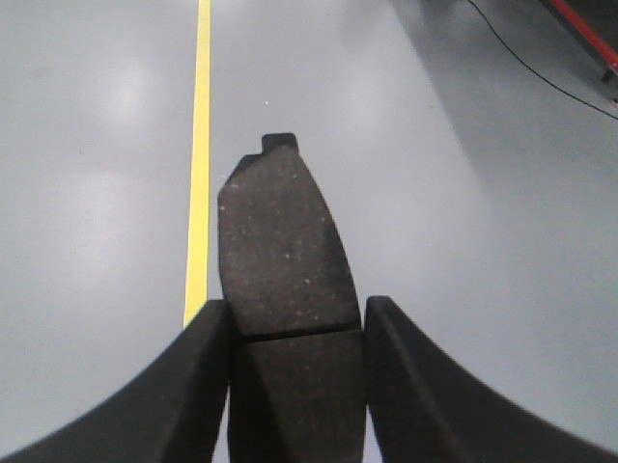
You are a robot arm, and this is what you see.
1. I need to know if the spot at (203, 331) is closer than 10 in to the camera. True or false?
True
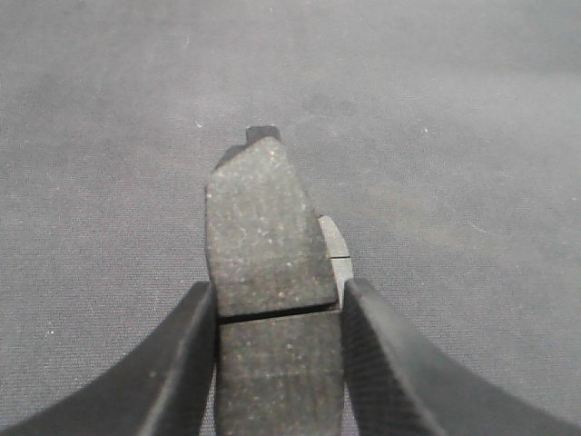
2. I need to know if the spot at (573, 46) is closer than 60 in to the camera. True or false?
True
